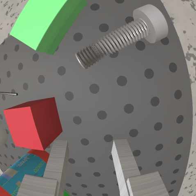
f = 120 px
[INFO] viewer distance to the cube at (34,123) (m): 0.08
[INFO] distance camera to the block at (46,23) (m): 0.07
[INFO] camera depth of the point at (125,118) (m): 0.11
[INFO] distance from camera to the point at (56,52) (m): 0.10
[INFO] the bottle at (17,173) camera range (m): 0.08
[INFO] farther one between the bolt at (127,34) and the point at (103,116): point at (103,116)
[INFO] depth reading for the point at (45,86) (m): 0.11
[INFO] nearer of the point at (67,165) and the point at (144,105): point at (144,105)
